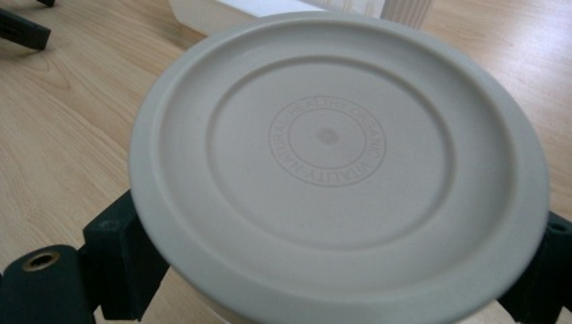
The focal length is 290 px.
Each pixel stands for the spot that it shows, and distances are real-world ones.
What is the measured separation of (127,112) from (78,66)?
3.55 inches

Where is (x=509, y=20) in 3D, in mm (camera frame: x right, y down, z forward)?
(227, -143, 295)

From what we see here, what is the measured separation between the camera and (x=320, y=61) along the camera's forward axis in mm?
94

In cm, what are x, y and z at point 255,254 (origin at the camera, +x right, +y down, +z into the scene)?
(-0.6, 1.9, 6.1)

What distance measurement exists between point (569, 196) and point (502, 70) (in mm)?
124

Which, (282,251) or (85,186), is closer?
(282,251)

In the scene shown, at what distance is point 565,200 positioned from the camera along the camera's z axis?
0.171m

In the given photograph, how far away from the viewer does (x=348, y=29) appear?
9.4 cm

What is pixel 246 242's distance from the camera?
62 mm

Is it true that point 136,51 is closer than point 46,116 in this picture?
No

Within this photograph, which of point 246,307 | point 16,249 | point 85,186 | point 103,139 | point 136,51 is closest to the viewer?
point 246,307

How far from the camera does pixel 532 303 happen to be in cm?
6.7

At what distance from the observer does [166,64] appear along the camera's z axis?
26.3cm

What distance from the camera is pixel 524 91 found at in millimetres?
231

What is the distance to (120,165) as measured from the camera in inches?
7.70

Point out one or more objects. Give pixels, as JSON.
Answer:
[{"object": "round grey lidded plastic container", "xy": [337, 162]}]

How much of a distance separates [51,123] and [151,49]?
0.109m
